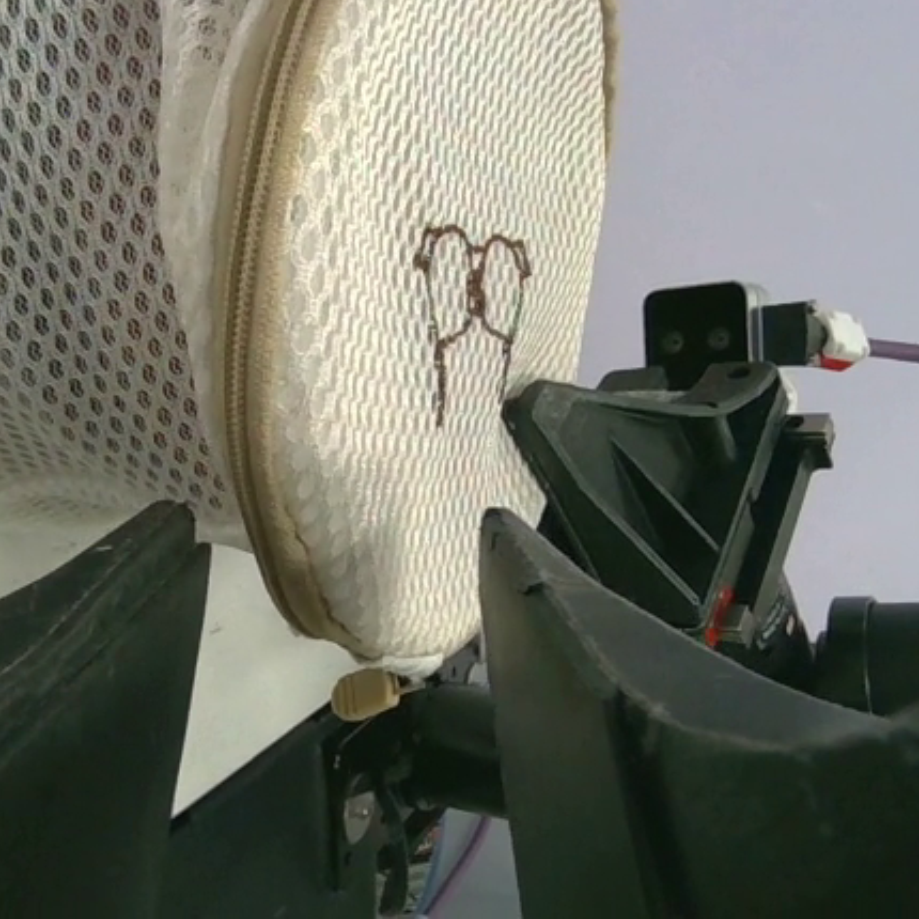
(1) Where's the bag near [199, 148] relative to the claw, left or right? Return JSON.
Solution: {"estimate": "left"}
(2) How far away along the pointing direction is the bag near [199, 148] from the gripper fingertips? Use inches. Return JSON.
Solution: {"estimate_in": 1}
